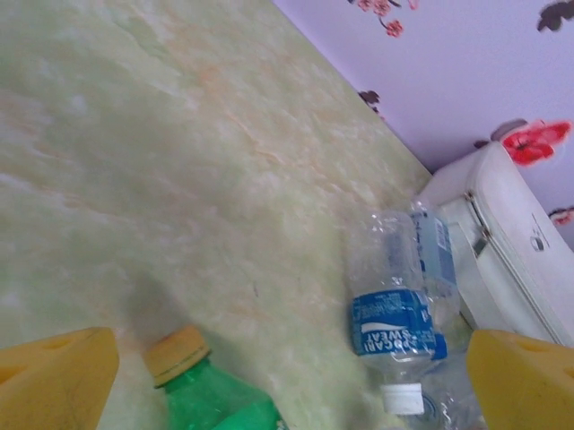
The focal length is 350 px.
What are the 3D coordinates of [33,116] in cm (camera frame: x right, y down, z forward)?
(-15.5, -6.0, 21.3)

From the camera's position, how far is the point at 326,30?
0.49 meters

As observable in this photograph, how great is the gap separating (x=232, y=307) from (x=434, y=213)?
0.783ft

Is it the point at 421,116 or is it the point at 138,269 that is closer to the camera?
the point at 138,269

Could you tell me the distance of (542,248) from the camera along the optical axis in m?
0.45

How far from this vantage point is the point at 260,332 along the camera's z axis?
25.3 cm

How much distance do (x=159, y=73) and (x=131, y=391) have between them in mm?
235

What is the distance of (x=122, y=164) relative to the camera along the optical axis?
237 mm

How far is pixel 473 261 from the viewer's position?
385 millimetres

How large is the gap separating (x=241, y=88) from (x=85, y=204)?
19.4cm

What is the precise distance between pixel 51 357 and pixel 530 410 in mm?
97

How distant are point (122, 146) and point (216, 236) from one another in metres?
0.09

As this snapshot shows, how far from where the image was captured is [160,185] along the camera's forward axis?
24.9 centimetres

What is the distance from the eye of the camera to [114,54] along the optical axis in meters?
0.27

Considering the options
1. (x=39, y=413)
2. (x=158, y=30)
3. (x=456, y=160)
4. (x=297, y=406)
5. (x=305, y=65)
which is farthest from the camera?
(x=456, y=160)

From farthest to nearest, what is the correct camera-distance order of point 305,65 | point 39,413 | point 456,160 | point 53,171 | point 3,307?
1. point 456,160
2. point 305,65
3. point 53,171
4. point 3,307
5. point 39,413

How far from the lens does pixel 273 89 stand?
0.38 meters

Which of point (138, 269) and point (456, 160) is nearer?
point (138, 269)

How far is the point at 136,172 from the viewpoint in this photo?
0.24 m

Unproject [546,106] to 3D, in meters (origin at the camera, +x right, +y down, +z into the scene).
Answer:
(0.347, -0.145, 0.466)

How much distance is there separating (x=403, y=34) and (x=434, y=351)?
15.51 inches

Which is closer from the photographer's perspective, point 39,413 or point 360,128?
point 39,413

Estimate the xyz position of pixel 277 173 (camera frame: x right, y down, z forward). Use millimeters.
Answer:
(-9, -39, 329)
